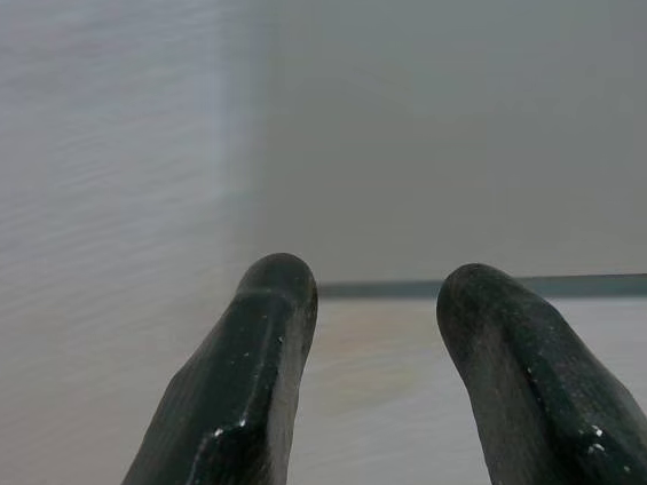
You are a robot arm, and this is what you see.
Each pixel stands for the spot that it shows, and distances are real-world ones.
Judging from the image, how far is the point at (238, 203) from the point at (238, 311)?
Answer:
roughly 7.6 cm
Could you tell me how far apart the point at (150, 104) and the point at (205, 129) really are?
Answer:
roughly 1.6 cm
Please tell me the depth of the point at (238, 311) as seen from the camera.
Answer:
roughly 7.2 cm
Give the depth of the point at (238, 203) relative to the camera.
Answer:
roughly 14.3 cm
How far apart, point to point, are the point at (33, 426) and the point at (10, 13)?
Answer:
roughly 13.5 cm
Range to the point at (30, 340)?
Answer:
roughly 15.5 cm
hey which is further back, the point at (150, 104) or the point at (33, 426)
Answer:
the point at (33, 426)
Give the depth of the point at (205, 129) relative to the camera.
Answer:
roughly 13.4 cm
